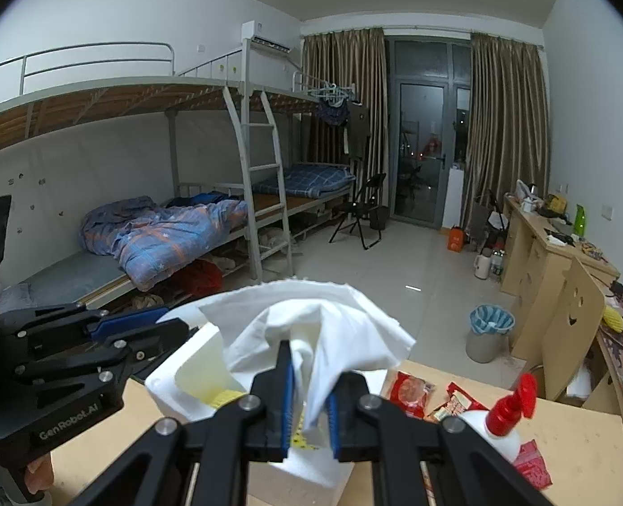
**Question:** Is the distance from the camera to the point at (76, 239) smaller than the distance from the camera to the point at (293, 221)?
[A] Yes [B] No
**Answer:** A

**Question:** From where this photo was taken, how far away is the point at (333, 420)?
[A] 0.64 metres [B] 0.31 metres [C] 0.15 metres [D] 0.07 metres
**Answer:** D

**Question:** The point at (512, 259) — depth?
[A] 1.85 metres [B] 0.61 metres [C] 1.06 metres
**Answer:** A

**Question:** is the point at (269, 220) more distant from the lens than the point at (267, 230)
[A] Yes [B] No
**Answer:** B

**Question:** is the point at (287, 140) further away than 2 metres from cam
[A] No [B] Yes
**Answer:** B

